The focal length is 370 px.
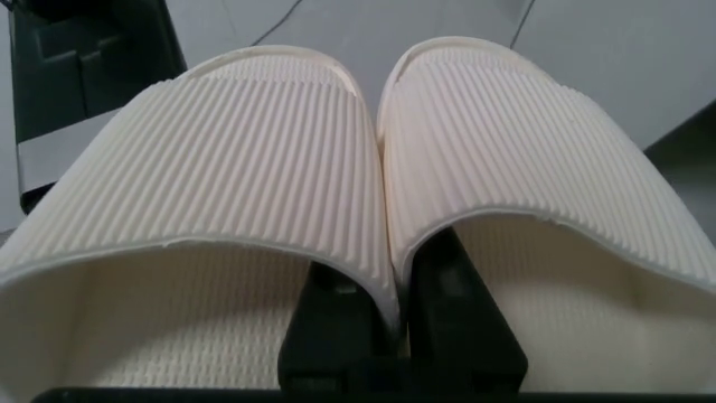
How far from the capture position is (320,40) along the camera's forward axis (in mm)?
918

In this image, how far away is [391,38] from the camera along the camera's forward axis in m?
0.897

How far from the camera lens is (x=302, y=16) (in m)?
0.954

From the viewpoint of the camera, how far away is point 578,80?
21.16 inches

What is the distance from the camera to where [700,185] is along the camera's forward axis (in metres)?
0.555

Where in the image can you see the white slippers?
[380, 168]

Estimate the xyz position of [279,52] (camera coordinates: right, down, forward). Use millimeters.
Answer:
(-35, -68, 169)

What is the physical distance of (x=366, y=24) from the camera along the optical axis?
919 mm

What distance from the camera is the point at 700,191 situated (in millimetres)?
552

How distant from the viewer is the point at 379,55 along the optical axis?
883 millimetres

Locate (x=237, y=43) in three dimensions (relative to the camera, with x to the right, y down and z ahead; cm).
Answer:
(-31.0, -41.0, 95.4)
